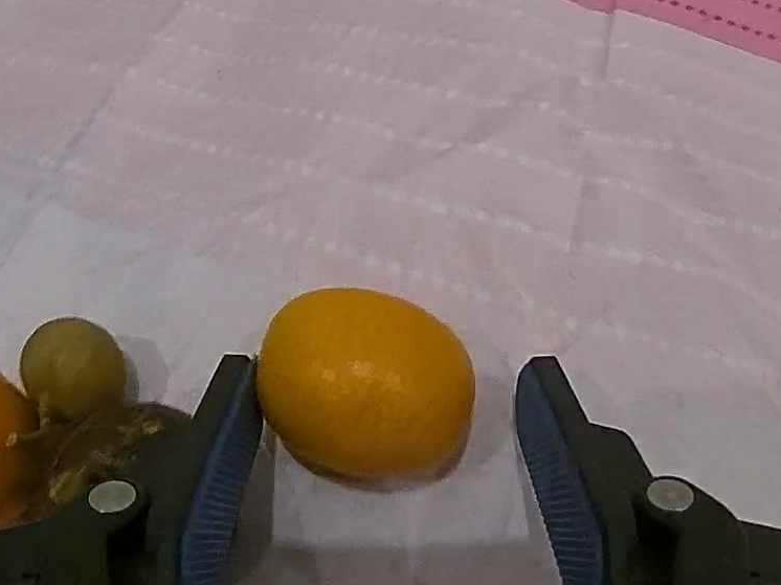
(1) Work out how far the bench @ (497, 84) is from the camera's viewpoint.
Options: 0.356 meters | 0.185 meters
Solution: 0.185 meters
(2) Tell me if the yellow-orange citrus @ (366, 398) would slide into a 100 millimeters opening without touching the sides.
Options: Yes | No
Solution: Yes
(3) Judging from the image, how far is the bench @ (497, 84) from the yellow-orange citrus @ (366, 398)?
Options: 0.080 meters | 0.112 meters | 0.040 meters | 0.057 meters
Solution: 0.112 meters
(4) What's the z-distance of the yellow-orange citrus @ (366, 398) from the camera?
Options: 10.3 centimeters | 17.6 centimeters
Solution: 10.3 centimeters
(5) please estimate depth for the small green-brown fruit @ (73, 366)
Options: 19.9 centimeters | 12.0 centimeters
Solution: 12.0 centimeters
